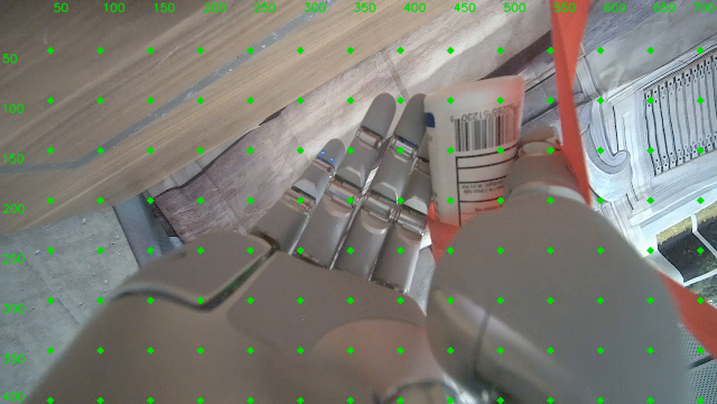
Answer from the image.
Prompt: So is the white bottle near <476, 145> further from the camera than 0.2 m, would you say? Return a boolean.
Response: false

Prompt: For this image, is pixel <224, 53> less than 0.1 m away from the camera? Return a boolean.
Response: false

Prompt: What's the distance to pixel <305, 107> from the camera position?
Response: 0.522 m

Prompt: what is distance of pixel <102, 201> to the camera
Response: 0.468 m

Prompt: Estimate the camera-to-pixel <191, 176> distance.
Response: 0.582 m

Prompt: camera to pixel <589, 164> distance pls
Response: 0.531 m

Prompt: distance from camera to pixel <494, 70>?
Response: 0.495 m

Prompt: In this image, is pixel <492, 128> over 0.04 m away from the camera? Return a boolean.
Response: true

